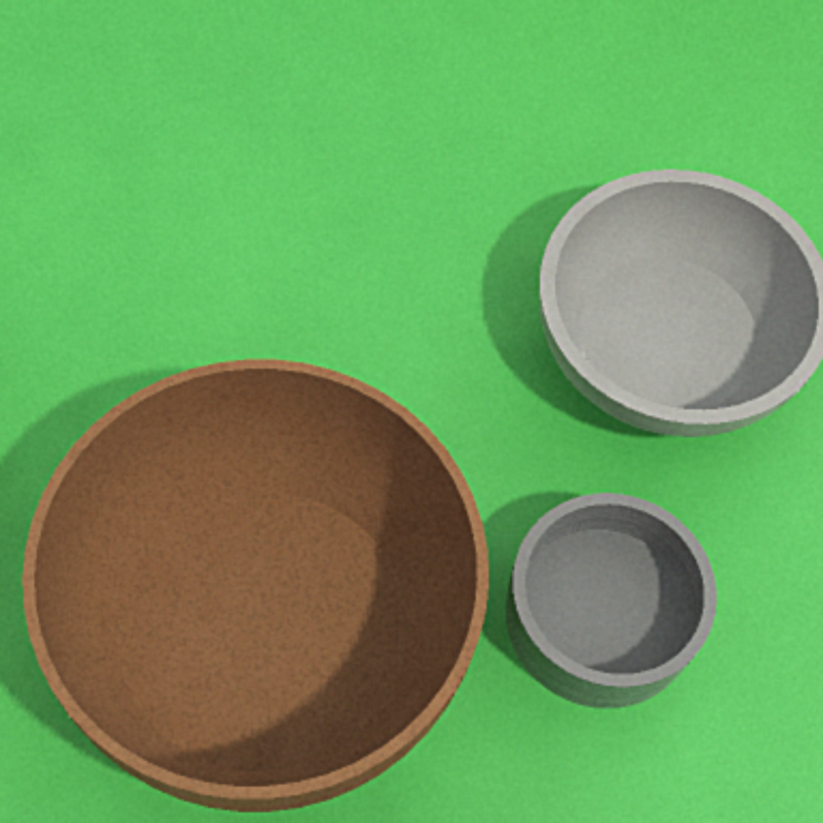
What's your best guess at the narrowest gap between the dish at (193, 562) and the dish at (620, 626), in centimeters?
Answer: 1.1 cm.
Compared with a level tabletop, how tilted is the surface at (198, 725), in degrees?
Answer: 0°.
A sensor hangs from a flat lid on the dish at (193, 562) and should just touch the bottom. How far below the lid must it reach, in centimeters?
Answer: 4.7 cm.
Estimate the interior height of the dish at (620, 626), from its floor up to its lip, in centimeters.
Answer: 1.7 cm.
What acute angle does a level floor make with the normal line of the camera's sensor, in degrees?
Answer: 64°.
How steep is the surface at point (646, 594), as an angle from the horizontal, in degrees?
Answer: 0°.
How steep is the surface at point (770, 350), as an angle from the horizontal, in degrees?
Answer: 48°.
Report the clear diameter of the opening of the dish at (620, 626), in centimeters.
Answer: 4.6 cm.
